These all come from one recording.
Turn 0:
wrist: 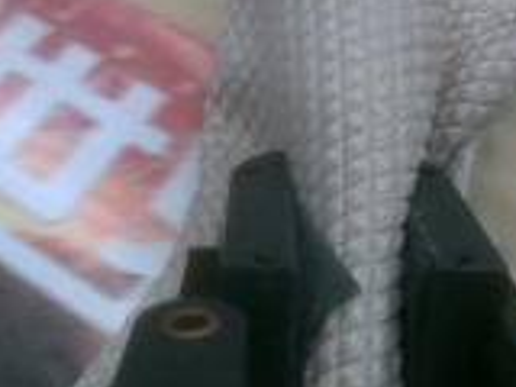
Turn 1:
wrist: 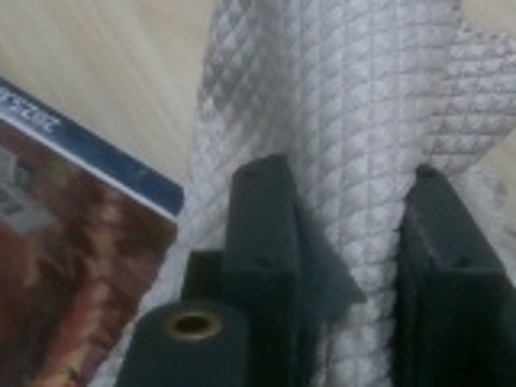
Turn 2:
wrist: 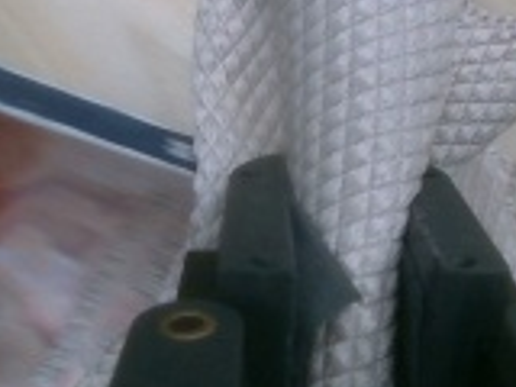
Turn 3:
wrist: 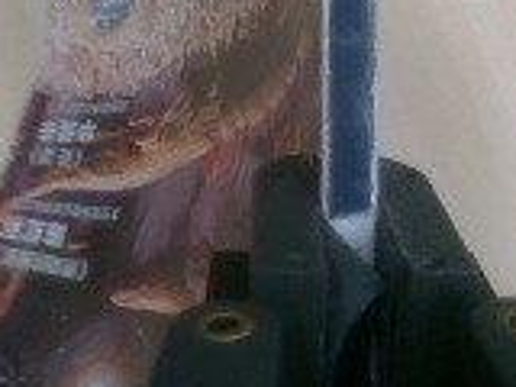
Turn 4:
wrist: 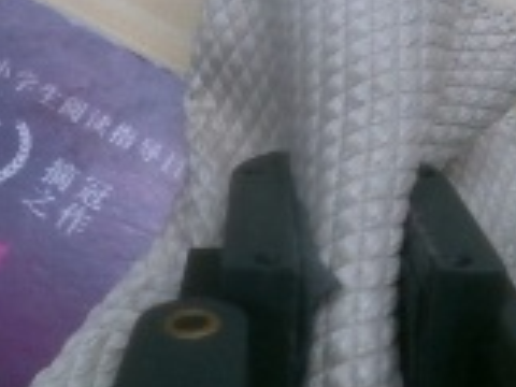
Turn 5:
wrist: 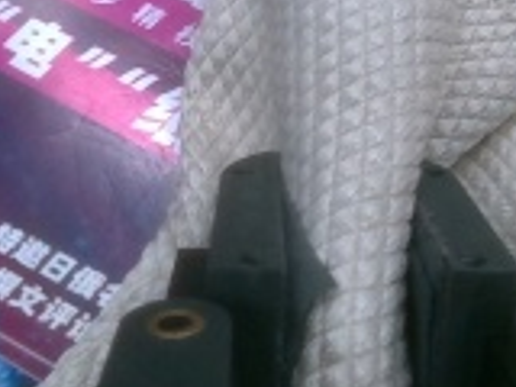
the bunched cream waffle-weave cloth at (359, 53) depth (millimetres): 82
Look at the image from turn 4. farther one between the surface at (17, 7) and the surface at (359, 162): surface at (17, 7)
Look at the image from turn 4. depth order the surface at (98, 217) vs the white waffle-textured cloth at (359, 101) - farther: surface at (98, 217)
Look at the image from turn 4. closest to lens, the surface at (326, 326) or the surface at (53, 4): surface at (326, 326)
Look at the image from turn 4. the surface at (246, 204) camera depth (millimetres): 83
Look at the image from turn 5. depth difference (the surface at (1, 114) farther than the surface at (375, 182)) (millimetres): 47
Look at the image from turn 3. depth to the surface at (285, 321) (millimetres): 76
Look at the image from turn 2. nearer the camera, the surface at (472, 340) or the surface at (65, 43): surface at (472, 340)
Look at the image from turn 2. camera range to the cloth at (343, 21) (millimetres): 85
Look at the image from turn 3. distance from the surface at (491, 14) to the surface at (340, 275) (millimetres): 254
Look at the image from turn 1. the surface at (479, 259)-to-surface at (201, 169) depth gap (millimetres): 35
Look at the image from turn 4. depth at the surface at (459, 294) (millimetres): 71
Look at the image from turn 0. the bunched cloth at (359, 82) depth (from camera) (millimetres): 86
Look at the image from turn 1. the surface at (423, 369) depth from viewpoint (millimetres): 76
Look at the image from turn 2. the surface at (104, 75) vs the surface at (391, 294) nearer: surface at (391, 294)
